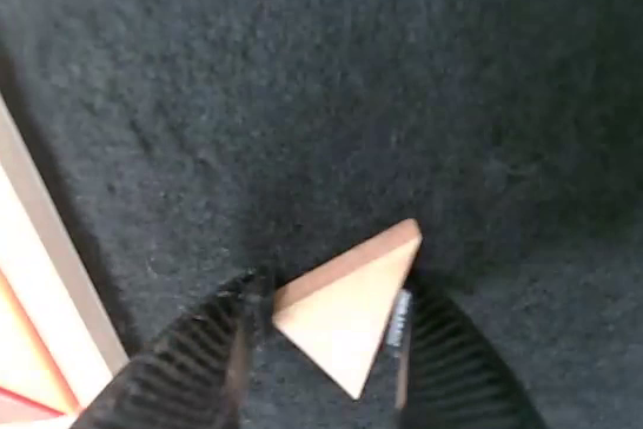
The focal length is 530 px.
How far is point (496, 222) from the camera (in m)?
0.103
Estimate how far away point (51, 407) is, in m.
0.121
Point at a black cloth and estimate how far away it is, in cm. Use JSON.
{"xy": [309, 79], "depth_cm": 8.8}
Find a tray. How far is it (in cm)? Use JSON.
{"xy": [27, 208], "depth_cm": 9.5}
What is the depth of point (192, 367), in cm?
9.4
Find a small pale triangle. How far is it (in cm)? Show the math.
Location: (344, 314)
Edge pixels: (301, 276), (393, 313)
Span in the image = √((393 − 301)² + (313 − 276)²) = 99 px
Physical span ≈ 2.1 cm
Distance = focal length × physical span / span in the image = 530 × 2.1 / 99 = 11.2 cm
